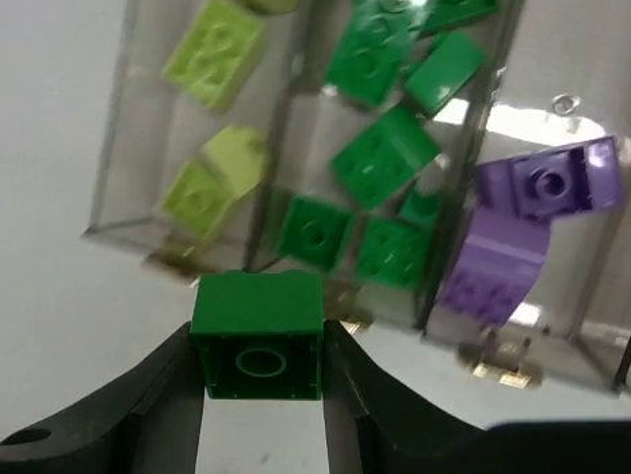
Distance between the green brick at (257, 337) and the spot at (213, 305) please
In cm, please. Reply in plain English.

The distance separating the green brick at (257, 337) and the spot at (213, 305) is roughly 1.4 centimetres.

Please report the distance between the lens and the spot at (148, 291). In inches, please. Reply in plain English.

The camera is separated from the spot at (148, 291) by 12.3 inches.

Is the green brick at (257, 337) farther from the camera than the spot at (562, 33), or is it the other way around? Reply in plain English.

For the green brick at (257, 337) versus the spot at (562, 33), the deeper object is the spot at (562, 33).

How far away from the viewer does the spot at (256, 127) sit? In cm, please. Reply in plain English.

Relative to the camera, the spot at (256, 127) sits at a depth of 29.0 centimetres.

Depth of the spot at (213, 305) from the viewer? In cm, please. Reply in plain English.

The spot at (213, 305) has a depth from the camera of 13.6 centimetres.

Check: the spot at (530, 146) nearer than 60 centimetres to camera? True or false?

true

